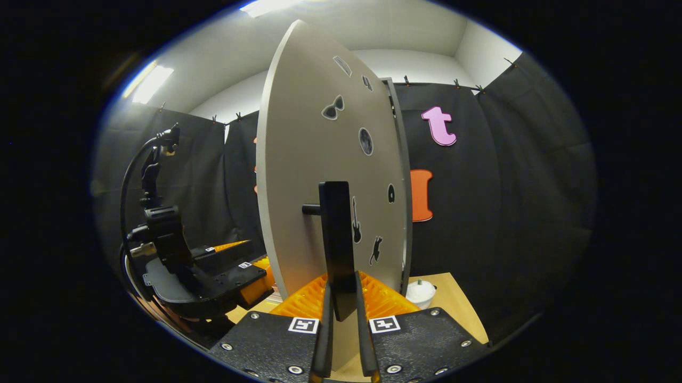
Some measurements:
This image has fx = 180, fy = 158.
depth of the table at (453, 302)
Use cm. -> 50.4 cm.
Report the depth value at the door at (303, 175). Use cm. -> 15.4 cm.
How big is the depth gap between point (207, 172) and point (389, 194)? Use cm. -> 69.1 cm.
Compute the depth of point (224, 198) in camera coordinates. Use cm. -> 115.9 cm.
